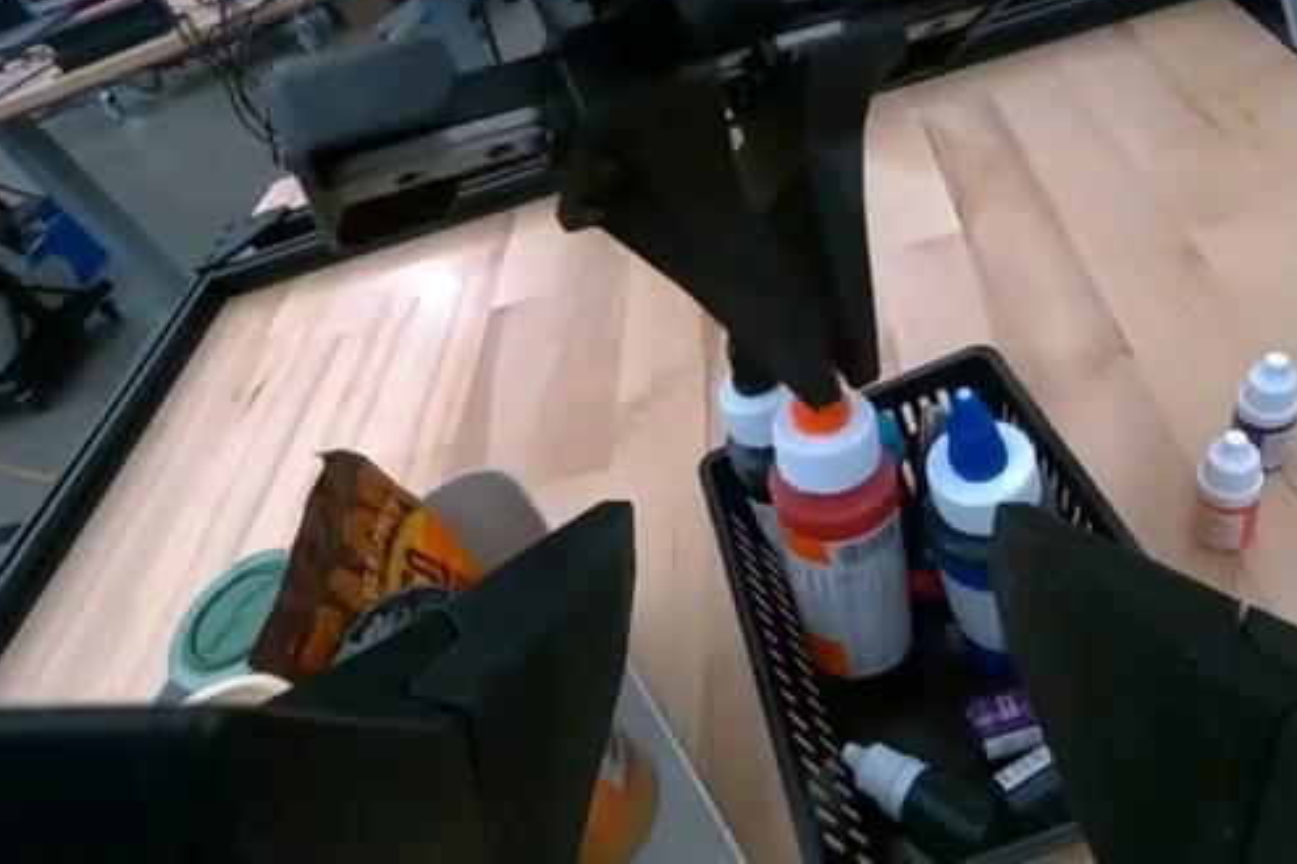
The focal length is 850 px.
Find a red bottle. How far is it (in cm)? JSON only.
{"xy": [836, 492], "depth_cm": 21.2}
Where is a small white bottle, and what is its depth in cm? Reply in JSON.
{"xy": [1227, 474], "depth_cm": 25.6}
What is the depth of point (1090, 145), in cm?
45.2
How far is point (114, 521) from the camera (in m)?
0.490
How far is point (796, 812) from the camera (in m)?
0.218
